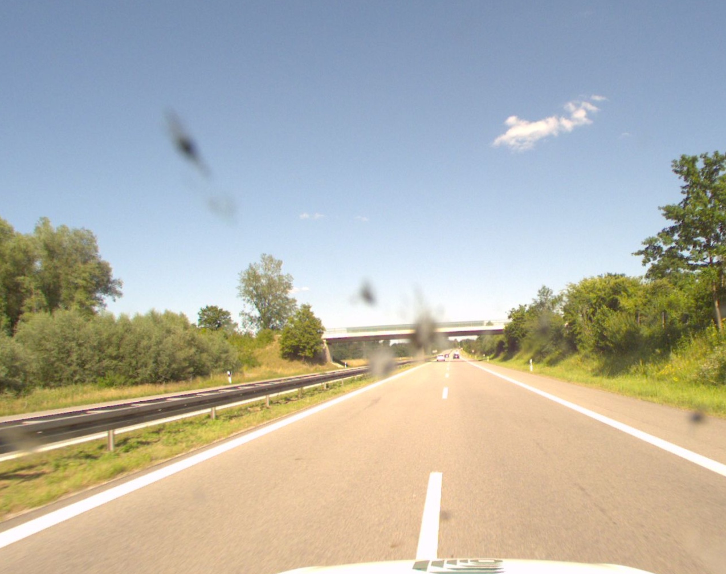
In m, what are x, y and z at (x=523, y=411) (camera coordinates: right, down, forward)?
(4.15, 3.12, 13.33)

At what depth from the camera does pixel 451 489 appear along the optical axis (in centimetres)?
581

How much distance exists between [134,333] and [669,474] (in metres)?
59.6

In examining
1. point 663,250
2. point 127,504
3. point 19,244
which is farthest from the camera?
point 19,244

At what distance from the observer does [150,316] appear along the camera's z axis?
66658 mm

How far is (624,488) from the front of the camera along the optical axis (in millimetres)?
5473

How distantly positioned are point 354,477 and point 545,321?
55654 millimetres

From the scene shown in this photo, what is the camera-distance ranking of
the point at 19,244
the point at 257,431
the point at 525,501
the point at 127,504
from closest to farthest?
the point at 525,501 < the point at 127,504 < the point at 257,431 < the point at 19,244

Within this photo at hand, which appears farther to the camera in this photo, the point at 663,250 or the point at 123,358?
the point at 123,358

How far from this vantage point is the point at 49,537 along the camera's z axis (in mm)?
5073

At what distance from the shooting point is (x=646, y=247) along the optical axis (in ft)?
81.8

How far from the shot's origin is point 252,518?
5263 millimetres

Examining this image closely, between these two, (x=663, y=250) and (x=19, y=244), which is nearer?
(x=663, y=250)

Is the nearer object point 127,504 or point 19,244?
point 127,504

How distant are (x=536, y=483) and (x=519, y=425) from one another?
196 inches

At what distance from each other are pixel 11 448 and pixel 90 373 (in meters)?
53.9

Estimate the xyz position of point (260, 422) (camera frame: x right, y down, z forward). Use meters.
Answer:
(-2.24, 3.12, 13.07)

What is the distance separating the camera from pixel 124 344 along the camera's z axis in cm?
5818

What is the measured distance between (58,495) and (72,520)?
53.1 inches

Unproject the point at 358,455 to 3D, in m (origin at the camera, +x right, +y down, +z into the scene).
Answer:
(-0.01, 2.52, 8.26)

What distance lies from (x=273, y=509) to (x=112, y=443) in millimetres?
6119

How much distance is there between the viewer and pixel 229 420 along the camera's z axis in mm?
13153

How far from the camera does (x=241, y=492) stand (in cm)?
624
